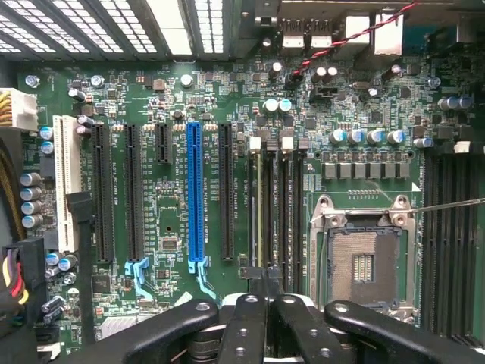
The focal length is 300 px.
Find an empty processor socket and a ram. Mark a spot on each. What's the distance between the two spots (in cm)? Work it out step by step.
Empty processor socket: at (363, 262), depth ~ 21.1 cm
Ram: at (258, 205), depth ~ 20.4 cm
Difference in the image plane ~ 8.5 cm
Depth difference = 21.1 - 20.4 = 0.7 cm
Straight-line distance = sqrt(difference in the image plane**2 + depth difference**2) = sqrt(8.5**2 + 0.7**2) = 8.5 cm
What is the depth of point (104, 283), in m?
0.204
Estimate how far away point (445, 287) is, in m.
0.214
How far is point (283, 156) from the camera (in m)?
0.197
